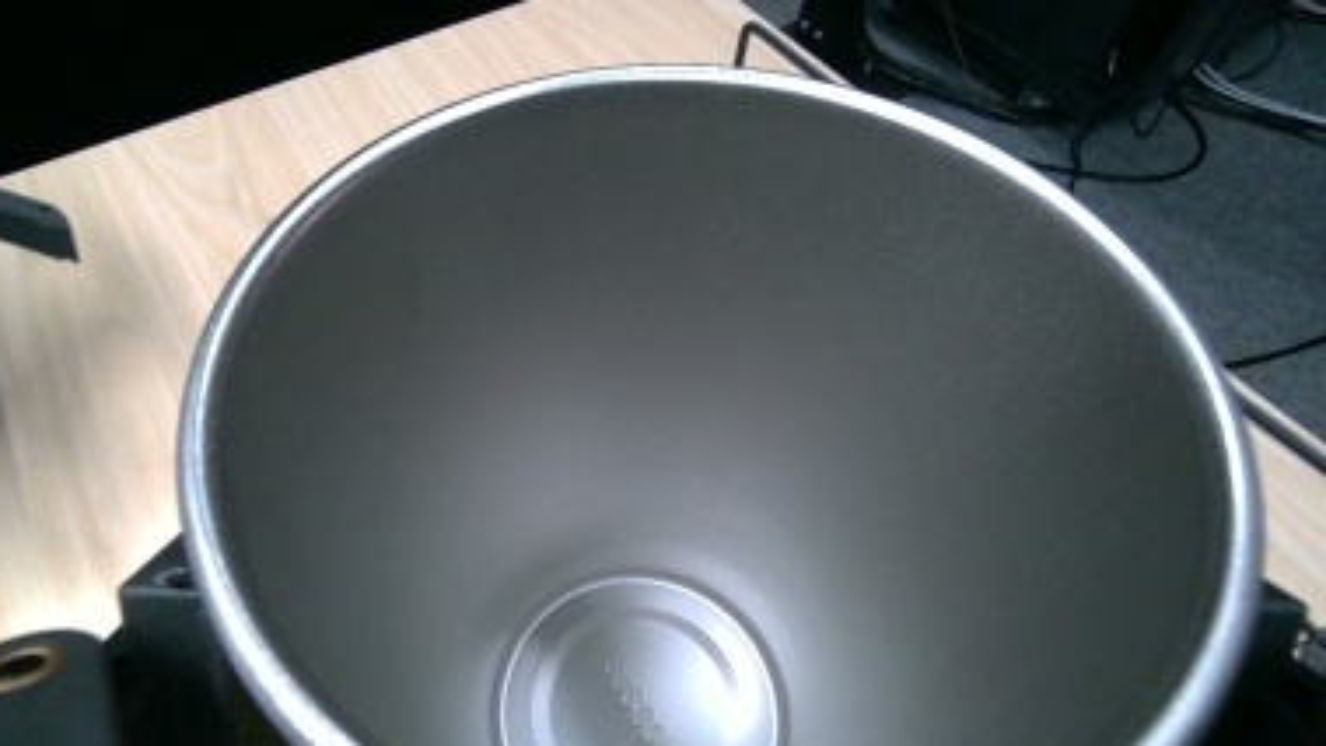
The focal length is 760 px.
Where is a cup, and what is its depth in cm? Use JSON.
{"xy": [718, 436], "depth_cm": 11.4}
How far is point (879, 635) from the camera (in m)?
0.10
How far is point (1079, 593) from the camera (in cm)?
6.1
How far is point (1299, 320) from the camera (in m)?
1.21
